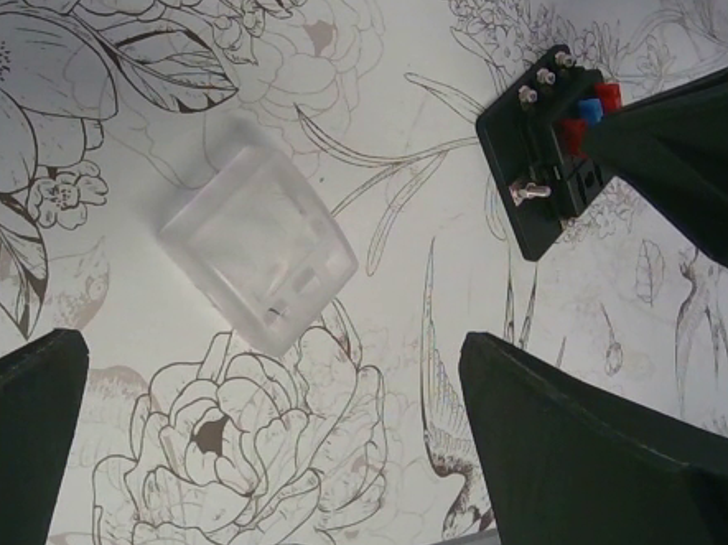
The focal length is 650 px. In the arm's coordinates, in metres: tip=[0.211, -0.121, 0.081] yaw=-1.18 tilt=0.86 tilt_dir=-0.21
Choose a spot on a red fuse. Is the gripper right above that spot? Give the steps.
Red fuse: at (610, 94)
Spot straight below the gripper: (131, 281)
Gap right in the picture ≈ 0.220 m
Gap up in the picture ≈ 0.065 m
Picture right, in the arm's axes = (cos(yaw), sin(yaw)) = (cos(-1.18), sin(-1.18)) = (0.381, -0.925)
Picture up, in the arm's axes = (-sin(yaw), cos(yaw)) = (0.925, 0.381)
Move = gap right · picture right + gap up · picture up = 0.220 · (0.381, -0.925) + 0.065 · (0.925, 0.381) = (0.144, -0.179) m
Target = tip + move = (0.211, -0.121) + (0.144, -0.179) = (0.355, -0.300) m
Distance to move = √(0.144² + (-0.179)²) = 0.230 m
Lined up (within 0.02 m)? 0.230 ≥ 0.02, so no
